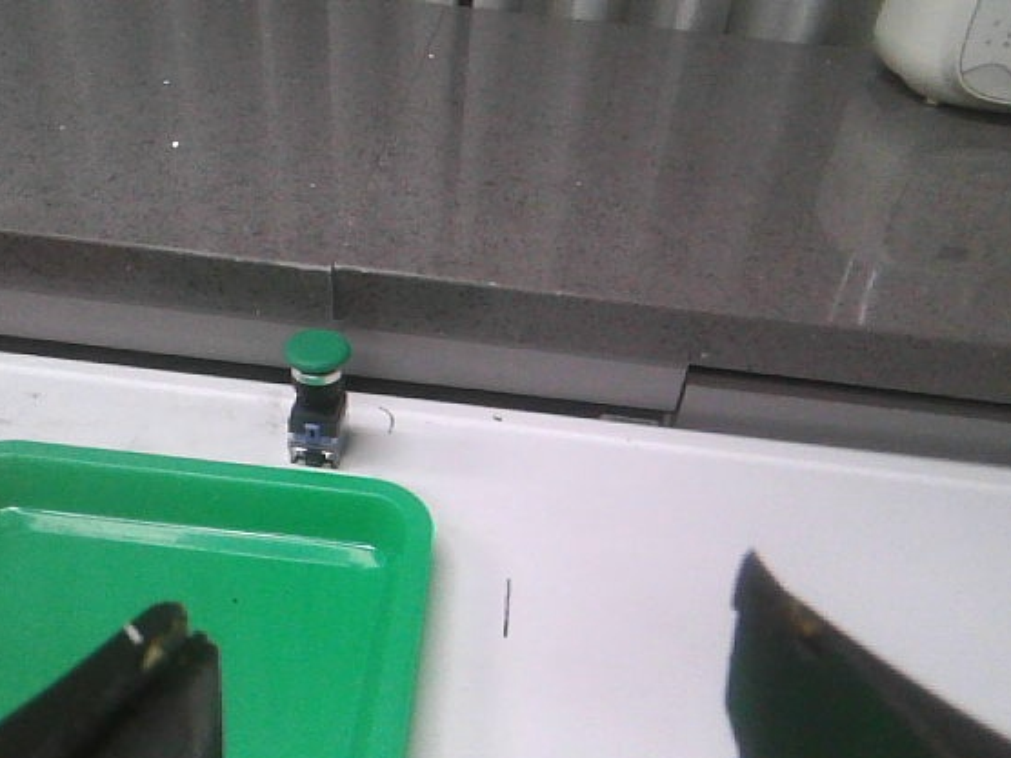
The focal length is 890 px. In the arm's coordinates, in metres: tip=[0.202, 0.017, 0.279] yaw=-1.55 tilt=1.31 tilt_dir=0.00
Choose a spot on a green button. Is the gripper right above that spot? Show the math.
Green button: pixel (317, 391)
Where the gripper would land: below the image
Gap right in the image ≈ -0.070 m
Gap up in the image ≈ 0.342 m
Image right, in the arm's axes = (cos(yaw), sin(yaw)) = (cos(-1.55), sin(-1.55)) = (0.021, -1.000)
Image up, in the arm's axes = (-sin(yaw), cos(yaw)) = (1.000, 0.021)
Move = gap right · image right + gap up · image up = -0.070 · (0.021, -1.000) + 0.342 · (1.000, 0.021) = (0.341, 0.077) m
Goal = tip + move = (0.202, 0.017) + (0.341, 0.077) = (0.543, 0.094) m
Distance to move = √(0.341² + 0.077²) = 0.350 m
Lined up (within 0.02 m)? 0.350 ≥ 0.02, so no
